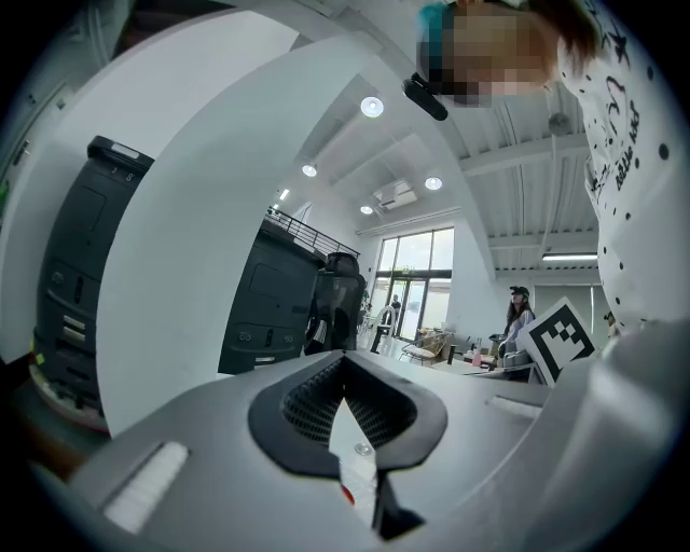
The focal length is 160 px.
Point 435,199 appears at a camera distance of 4.87 m.
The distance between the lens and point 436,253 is 5.17 m.
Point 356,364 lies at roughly 0.09 m from the camera.
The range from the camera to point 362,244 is 7.83 m.
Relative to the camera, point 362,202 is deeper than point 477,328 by 3.20 m.
